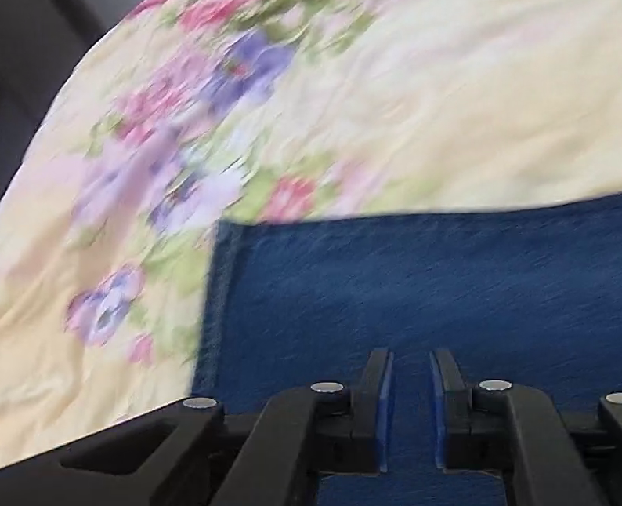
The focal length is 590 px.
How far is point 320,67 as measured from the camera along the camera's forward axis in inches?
18.18

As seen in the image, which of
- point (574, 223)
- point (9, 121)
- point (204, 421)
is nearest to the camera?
point (204, 421)

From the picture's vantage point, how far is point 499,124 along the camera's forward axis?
1.091 feet

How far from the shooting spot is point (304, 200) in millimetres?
369

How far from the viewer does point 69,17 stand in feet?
5.91

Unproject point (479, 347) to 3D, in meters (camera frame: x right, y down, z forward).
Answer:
(0.075, 0.043, 0.255)

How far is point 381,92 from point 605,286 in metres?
0.22

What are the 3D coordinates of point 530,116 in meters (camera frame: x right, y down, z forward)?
(0.130, -0.082, 0.326)

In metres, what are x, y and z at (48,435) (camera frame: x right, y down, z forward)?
(-0.184, 0.125, 0.364)

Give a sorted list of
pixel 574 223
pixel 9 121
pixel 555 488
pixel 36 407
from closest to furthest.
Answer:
pixel 555 488, pixel 574 223, pixel 36 407, pixel 9 121

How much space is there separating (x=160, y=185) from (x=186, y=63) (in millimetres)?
178

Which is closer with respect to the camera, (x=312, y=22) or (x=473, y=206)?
(x=473, y=206)

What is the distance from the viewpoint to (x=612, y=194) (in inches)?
10.72

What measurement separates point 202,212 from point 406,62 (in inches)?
7.27

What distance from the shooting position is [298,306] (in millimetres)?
302

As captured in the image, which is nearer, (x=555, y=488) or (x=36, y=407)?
(x=555, y=488)

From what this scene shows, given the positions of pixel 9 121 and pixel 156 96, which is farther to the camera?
pixel 9 121

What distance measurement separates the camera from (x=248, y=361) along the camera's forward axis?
0.986 feet

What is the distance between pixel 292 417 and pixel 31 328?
0.40 m

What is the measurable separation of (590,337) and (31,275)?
0.42 m

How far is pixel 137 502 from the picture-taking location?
0.225 ft

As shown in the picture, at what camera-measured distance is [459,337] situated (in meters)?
0.26

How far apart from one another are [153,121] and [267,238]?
26.6 cm
